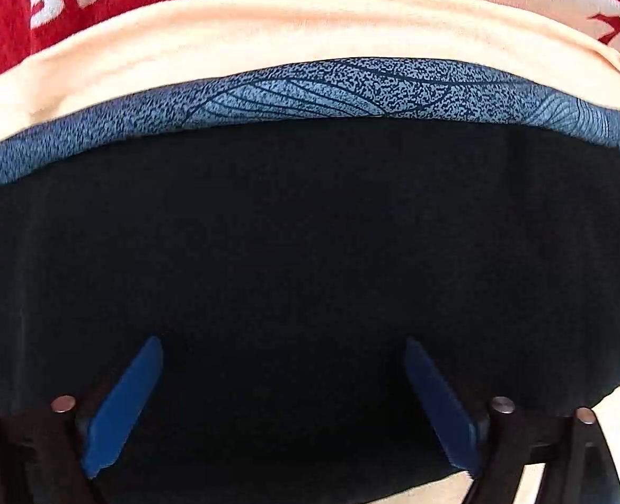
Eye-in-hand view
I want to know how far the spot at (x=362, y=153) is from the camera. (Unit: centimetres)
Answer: ~13.3 cm
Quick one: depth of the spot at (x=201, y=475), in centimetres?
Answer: ~10.6 cm
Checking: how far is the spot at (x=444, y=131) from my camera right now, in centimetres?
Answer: ~13.7 cm
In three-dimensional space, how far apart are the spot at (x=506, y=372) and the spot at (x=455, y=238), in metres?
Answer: ~0.066 m
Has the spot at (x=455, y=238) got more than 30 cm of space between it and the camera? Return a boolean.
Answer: false
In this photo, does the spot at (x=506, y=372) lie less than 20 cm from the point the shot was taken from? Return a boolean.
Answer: true
